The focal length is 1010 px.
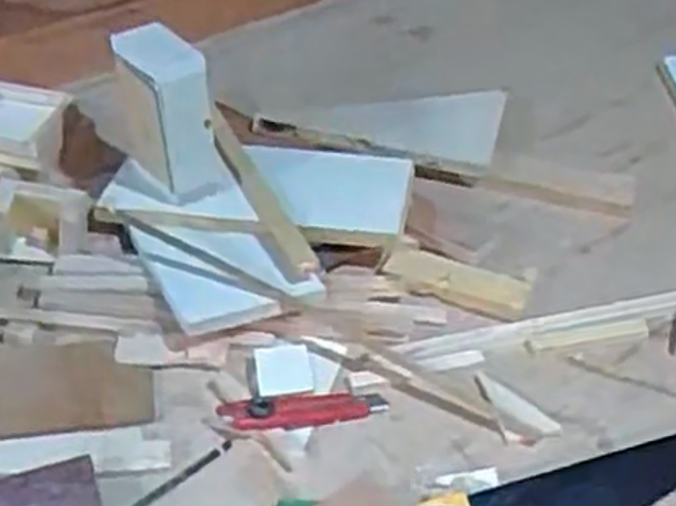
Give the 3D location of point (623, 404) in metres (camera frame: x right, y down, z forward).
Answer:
(0.270, 0.143, 0.934)

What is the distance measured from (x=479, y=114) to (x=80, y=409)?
0.642m

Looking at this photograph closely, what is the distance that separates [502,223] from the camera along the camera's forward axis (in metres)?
1.122

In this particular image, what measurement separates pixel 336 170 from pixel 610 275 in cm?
32.7

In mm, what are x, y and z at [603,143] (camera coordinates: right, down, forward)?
(329, -134, 1245)

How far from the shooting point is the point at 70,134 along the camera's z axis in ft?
3.995

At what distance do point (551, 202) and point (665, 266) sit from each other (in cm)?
15.4

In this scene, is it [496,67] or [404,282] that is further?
[496,67]

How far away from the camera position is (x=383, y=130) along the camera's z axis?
1311 millimetres

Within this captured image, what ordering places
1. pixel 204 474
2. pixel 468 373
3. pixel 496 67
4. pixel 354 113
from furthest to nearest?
pixel 496 67 → pixel 354 113 → pixel 468 373 → pixel 204 474

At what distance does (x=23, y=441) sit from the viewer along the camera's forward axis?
877 mm

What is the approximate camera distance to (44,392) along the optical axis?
37.33 inches

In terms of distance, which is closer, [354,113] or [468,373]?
[468,373]

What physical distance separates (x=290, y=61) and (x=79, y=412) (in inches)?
31.42

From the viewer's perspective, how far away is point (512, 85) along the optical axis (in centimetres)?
158.7

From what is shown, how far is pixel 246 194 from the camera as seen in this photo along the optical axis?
112.7cm

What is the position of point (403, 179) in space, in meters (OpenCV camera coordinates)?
(0.073, -0.081, 1.132)

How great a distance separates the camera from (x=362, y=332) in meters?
0.976

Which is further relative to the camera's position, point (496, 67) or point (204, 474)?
point (496, 67)

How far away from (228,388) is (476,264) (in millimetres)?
307

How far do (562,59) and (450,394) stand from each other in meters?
0.816

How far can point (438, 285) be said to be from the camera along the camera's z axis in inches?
40.74

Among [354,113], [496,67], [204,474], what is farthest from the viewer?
[496,67]
